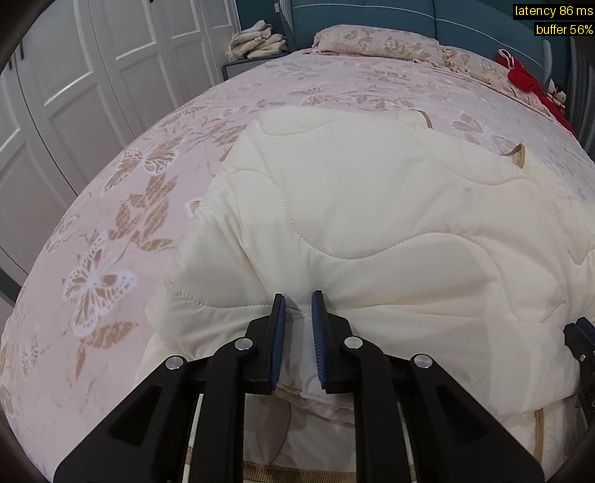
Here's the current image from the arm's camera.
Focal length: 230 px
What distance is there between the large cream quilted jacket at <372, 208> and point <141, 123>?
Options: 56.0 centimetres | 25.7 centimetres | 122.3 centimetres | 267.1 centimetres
122.3 centimetres
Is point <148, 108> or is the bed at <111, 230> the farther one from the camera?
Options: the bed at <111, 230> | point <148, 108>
point <148, 108>
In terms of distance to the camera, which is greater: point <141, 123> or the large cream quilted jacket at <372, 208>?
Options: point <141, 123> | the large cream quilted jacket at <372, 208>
point <141, 123>
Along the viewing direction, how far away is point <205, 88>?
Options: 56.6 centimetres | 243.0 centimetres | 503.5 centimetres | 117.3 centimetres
117.3 centimetres
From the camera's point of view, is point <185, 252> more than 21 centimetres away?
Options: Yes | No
No
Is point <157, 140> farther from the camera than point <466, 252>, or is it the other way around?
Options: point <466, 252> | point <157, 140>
point <157, 140>
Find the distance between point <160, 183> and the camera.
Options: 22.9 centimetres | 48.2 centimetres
22.9 centimetres
